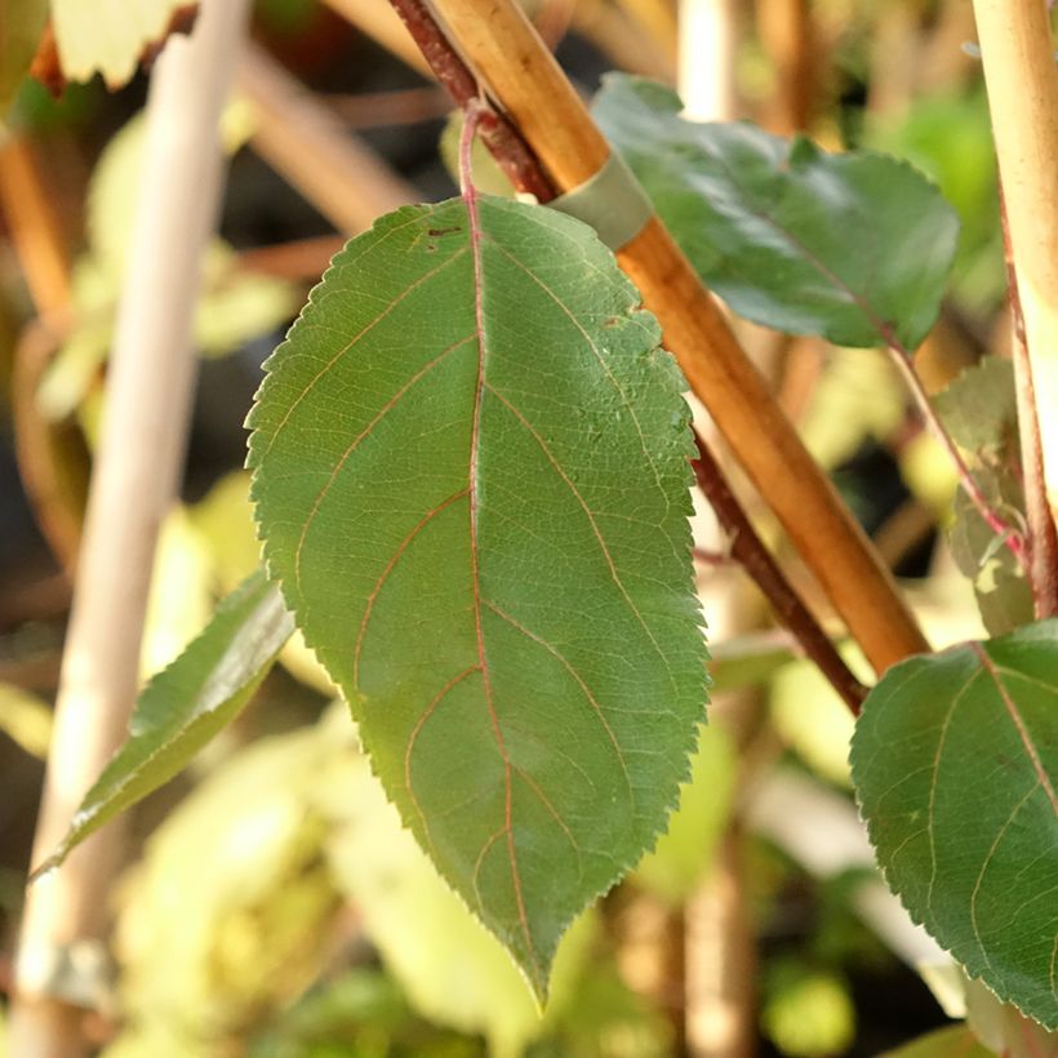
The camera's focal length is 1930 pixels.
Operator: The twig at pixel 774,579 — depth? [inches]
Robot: 9.2 in
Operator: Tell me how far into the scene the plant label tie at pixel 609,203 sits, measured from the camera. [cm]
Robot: 20.4 cm
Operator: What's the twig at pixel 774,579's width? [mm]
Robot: 3 mm
